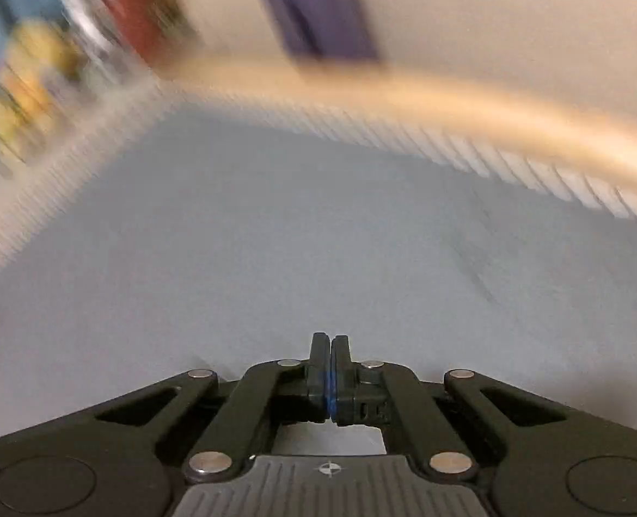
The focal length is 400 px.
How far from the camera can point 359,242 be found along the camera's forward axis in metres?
0.414

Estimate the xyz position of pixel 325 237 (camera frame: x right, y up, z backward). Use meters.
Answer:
(0.007, 0.023, -0.437)

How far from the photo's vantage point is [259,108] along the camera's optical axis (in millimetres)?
687

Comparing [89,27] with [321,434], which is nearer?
[321,434]

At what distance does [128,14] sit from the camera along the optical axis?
0.775 metres

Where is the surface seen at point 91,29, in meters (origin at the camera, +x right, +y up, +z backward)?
(-0.628, 0.624, -0.849)

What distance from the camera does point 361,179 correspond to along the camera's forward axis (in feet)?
1.588

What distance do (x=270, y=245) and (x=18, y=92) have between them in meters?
0.947

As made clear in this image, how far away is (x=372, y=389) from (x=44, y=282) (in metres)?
0.732

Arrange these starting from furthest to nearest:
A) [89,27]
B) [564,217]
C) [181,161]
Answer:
[89,27]
[181,161]
[564,217]

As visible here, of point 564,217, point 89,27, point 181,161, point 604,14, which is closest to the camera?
point 564,217

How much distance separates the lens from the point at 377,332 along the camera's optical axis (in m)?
0.335

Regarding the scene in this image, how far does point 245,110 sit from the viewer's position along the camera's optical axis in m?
0.722

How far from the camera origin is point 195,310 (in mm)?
432

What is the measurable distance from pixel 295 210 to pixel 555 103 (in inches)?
21.07

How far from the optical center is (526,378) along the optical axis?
260 millimetres

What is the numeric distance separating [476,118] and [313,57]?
0.471 m

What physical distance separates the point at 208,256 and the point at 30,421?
0.339m

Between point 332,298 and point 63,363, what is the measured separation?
14.89 inches

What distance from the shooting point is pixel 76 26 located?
88.2 centimetres

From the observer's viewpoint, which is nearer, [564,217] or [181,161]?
[564,217]

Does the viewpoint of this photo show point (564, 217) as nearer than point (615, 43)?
Yes

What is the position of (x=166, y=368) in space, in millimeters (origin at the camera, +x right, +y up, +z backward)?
(-157, -114, -388)
